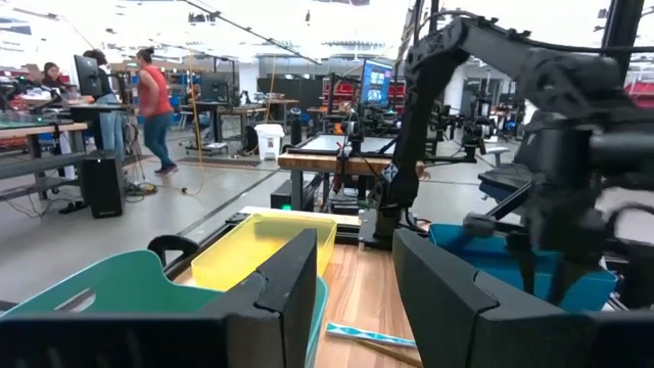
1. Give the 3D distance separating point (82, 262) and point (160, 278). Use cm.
241.6 cm
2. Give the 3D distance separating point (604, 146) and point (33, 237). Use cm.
355.1 cm
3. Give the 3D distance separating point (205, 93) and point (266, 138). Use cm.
129.5 cm
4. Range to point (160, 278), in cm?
43.0 cm
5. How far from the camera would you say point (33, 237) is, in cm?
263.5 cm
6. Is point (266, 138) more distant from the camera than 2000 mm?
yes
